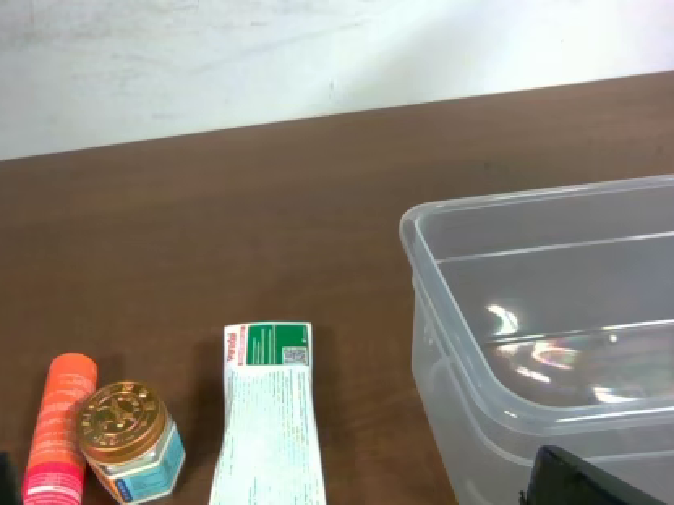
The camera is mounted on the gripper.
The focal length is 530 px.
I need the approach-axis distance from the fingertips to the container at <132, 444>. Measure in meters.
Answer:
0.107 m
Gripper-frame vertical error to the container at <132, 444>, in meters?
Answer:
0.089 m down
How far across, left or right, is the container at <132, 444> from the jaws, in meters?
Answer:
0.064 m to the left
